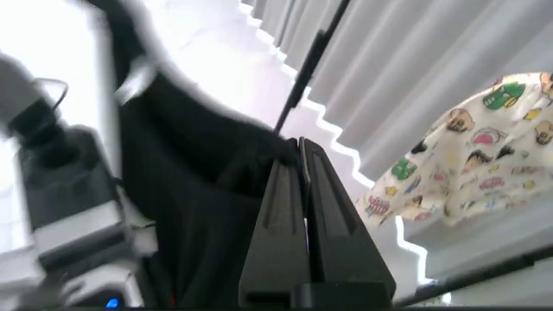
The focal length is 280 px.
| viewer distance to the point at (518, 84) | 0.409 meters |
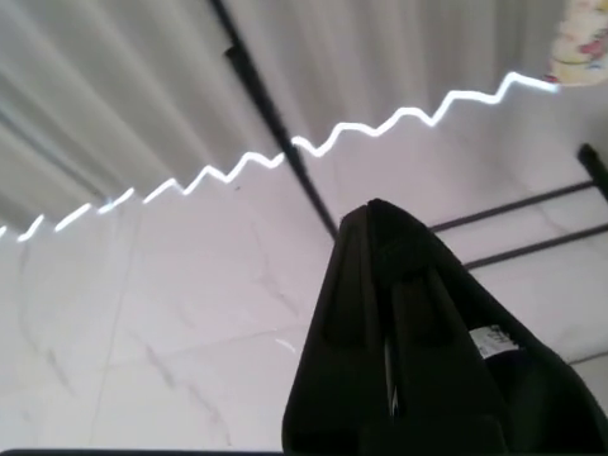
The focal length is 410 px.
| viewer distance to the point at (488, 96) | 1.364 meters |
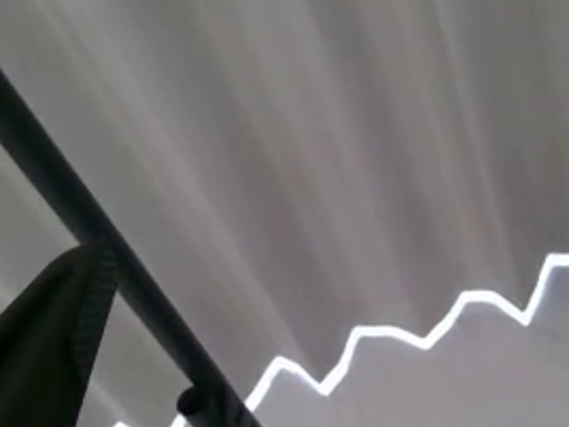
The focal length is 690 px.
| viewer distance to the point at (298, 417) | 1.294 meters |
